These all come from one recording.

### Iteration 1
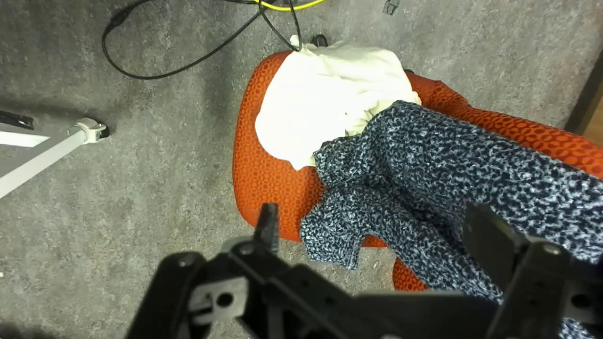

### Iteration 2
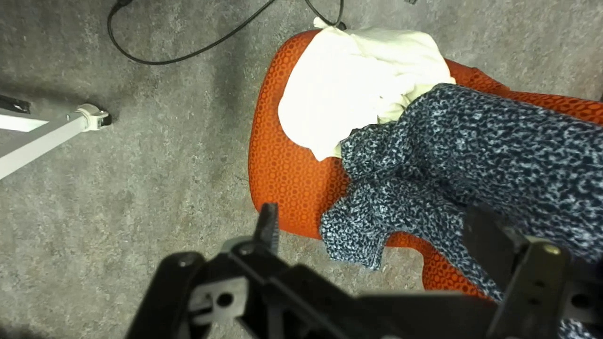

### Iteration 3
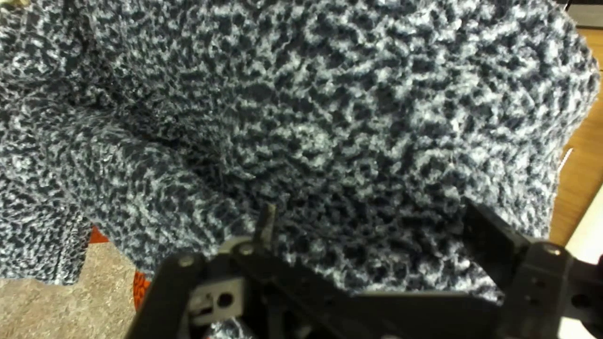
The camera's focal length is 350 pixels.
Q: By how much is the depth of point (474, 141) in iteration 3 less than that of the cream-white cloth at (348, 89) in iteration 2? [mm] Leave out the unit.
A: 514
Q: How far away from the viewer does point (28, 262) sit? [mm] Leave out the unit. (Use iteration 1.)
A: 1492
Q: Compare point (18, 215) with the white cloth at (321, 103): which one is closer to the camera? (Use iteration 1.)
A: white cloth at (321, 103)
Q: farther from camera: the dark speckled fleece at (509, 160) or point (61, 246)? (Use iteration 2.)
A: point (61, 246)
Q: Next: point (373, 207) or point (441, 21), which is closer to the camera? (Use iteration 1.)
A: point (373, 207)
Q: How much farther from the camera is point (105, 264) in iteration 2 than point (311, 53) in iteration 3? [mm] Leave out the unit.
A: 1261
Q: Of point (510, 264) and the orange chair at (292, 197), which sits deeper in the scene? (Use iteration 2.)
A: orange chair at (292, 197)
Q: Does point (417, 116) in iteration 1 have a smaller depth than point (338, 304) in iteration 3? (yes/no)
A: No.
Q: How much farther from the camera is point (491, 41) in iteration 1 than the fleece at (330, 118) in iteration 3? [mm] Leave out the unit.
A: 1046
